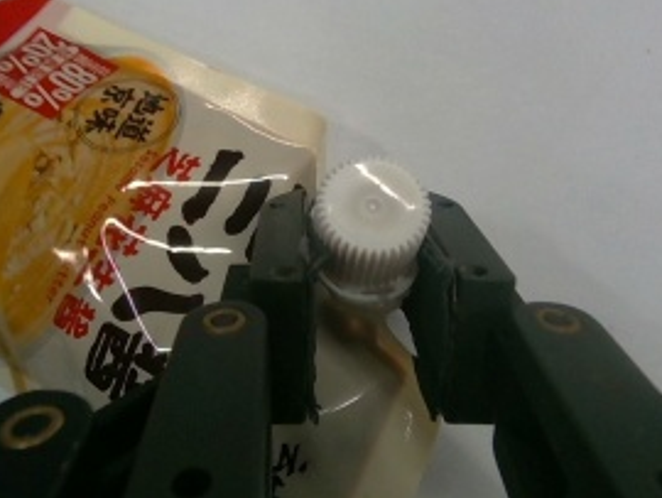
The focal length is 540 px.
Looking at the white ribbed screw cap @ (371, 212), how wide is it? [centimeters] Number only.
1.8
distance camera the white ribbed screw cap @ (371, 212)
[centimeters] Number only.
8.9
